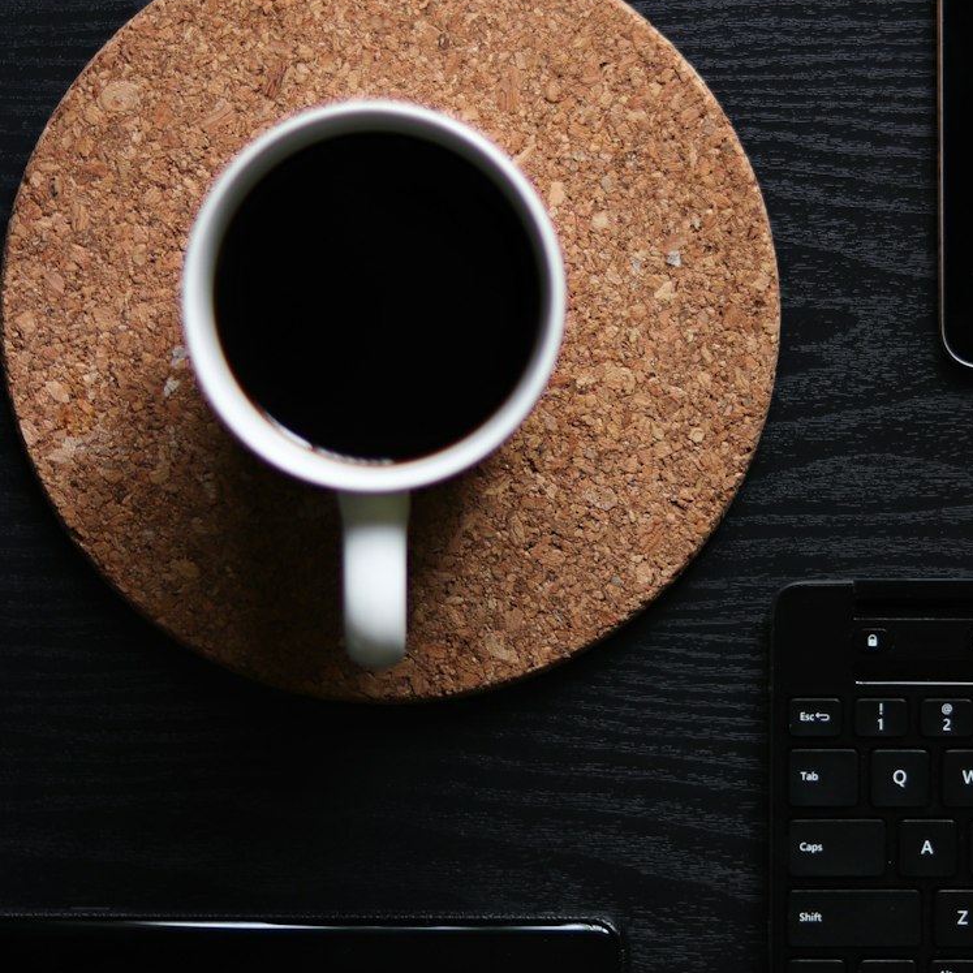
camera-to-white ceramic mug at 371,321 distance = 49.0 cm.
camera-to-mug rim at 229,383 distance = 46.6 cm.
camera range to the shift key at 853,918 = 51.8 cm.
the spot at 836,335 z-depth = 52.7 cm.
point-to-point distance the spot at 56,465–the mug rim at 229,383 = 7.2 cm.
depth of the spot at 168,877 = 52.0 cm.
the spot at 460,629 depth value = 51.6 cm.
